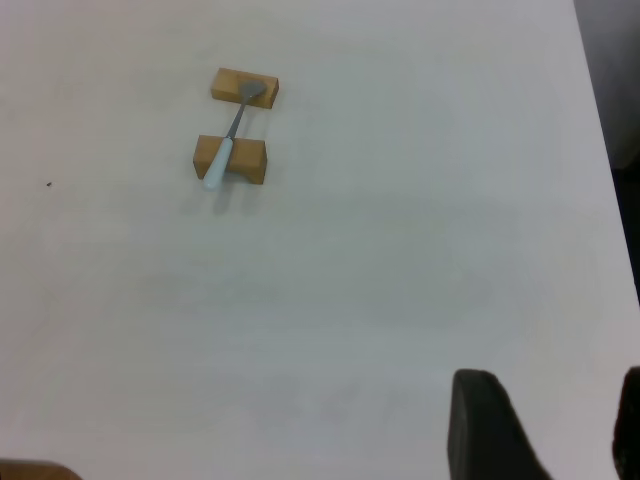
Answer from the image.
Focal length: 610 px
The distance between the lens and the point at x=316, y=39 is 66 cm.
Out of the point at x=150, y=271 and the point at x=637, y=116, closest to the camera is the point at x=150, y=271.
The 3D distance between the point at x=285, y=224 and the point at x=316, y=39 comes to 24 cm.
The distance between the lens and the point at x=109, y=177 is 57 cm.
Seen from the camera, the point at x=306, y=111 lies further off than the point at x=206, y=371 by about 13 cm.
